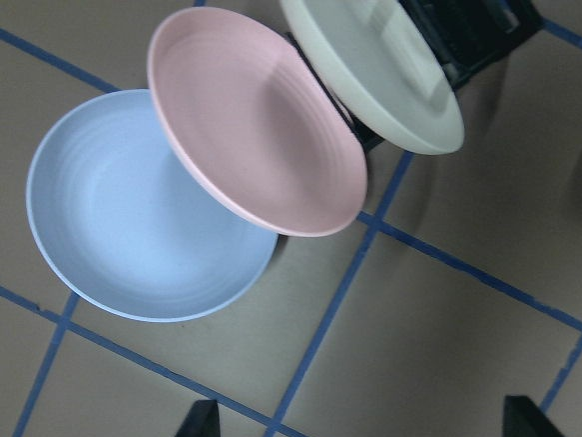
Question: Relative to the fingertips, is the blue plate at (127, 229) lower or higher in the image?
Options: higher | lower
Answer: higher

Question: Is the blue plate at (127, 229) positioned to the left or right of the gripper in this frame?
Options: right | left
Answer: left

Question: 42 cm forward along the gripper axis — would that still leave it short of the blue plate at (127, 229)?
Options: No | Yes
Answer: No

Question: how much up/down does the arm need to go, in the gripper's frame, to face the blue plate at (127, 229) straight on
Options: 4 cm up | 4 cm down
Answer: 4 cm up

